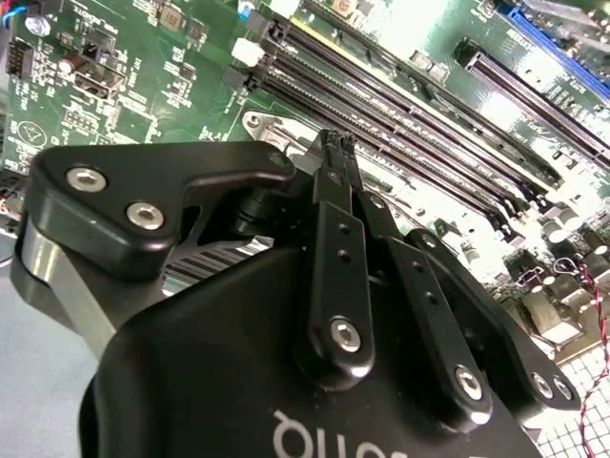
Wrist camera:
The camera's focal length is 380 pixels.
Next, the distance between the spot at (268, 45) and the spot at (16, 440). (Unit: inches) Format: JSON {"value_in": 12.3}
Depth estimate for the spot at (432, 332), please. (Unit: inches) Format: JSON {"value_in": 3.2}
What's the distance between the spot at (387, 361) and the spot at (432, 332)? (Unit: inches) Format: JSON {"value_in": 0.5}
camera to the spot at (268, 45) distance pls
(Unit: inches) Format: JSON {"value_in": 5.4}
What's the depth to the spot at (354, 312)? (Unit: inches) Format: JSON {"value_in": 2.9}
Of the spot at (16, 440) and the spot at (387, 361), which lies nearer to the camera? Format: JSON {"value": "spot at (387, 361)"}
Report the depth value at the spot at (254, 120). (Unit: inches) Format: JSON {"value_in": 6.5}
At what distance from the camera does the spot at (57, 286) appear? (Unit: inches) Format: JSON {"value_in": 3.0}
